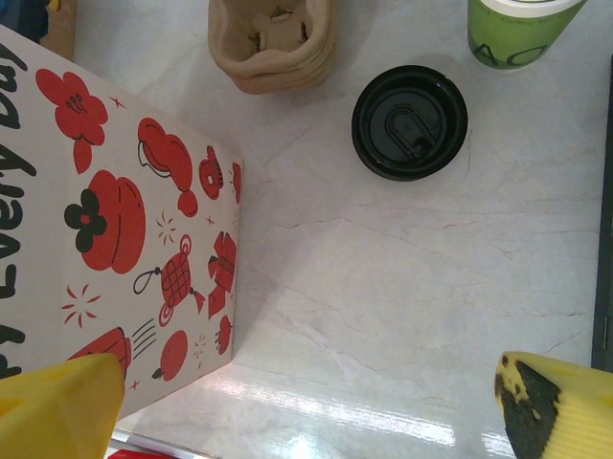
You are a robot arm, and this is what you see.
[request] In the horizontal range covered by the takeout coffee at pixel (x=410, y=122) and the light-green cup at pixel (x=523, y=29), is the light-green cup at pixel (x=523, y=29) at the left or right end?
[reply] right
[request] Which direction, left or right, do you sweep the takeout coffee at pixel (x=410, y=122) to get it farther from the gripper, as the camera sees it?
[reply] right
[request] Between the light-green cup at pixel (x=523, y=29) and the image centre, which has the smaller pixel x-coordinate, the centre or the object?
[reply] the centre
